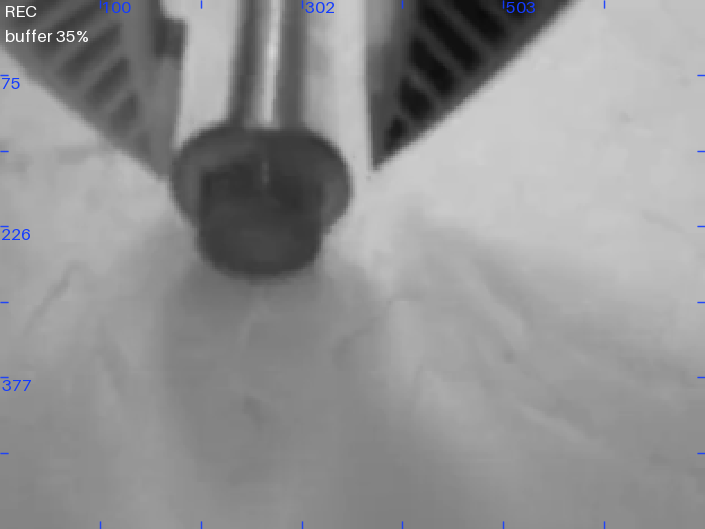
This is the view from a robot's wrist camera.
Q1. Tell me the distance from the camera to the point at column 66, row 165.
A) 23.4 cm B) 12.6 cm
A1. B

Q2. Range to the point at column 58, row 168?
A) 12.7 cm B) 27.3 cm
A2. A

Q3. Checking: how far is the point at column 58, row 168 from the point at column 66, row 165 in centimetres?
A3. 0.2 cm

